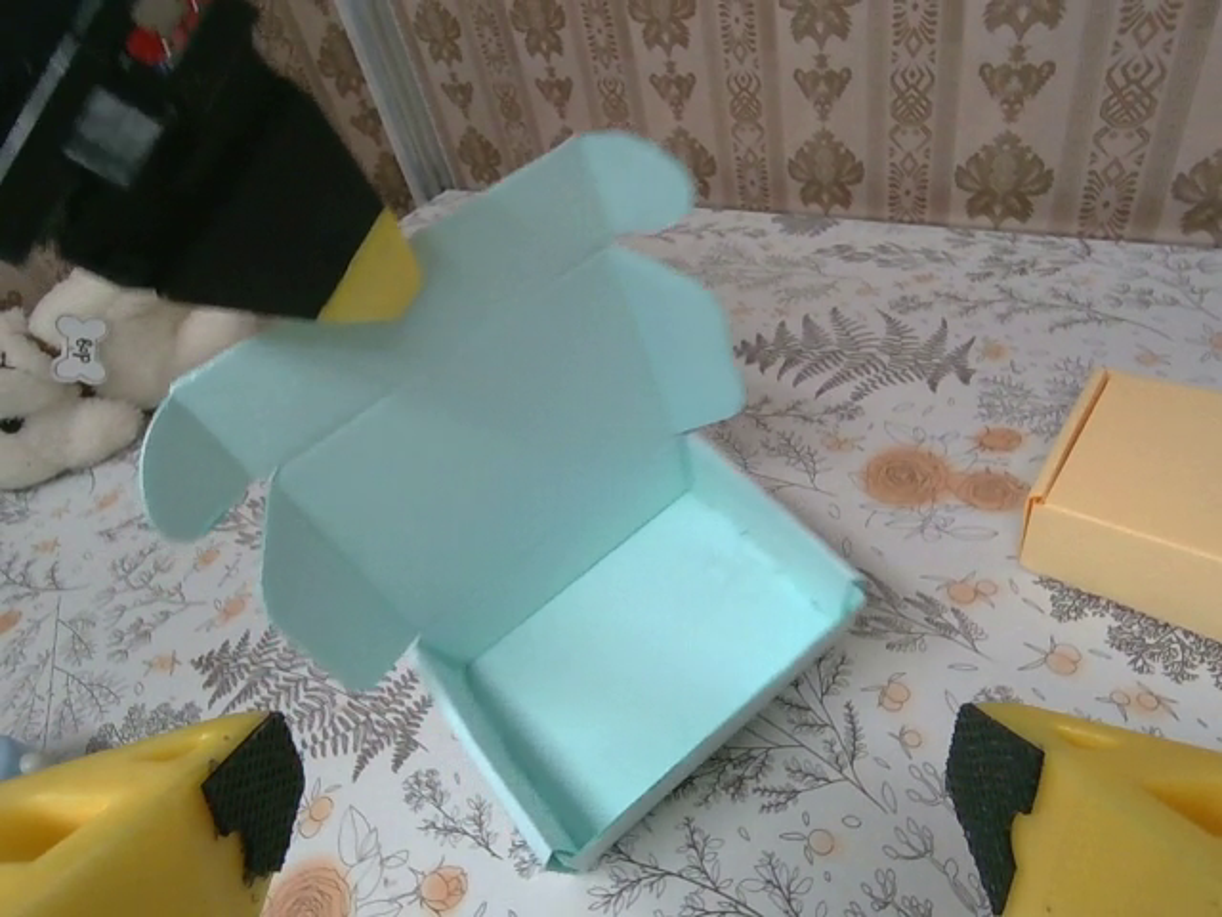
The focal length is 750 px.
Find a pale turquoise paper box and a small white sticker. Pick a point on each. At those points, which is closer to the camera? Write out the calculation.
Pale turquoise paper box: at (499, 495), depth ≈ 30.2 cm
Small white sticker: at (79, 363), depth ≈ 55.2 cm
Compare the depths: 30.2 < 55.2
Closer: pale turquoise paper box
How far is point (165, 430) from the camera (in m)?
0.208
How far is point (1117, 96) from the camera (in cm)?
48.7
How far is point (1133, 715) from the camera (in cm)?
28.0
